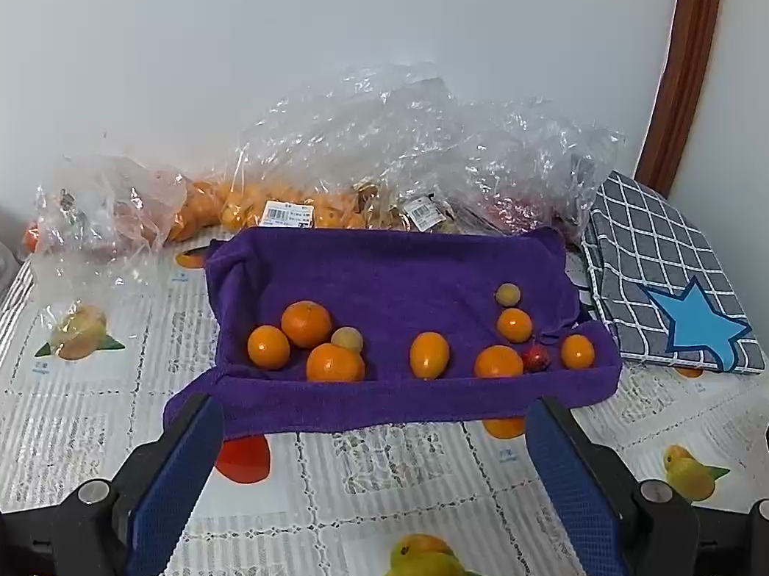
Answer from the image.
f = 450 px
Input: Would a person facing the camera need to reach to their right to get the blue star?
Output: No.
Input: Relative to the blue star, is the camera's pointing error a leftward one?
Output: Yes.
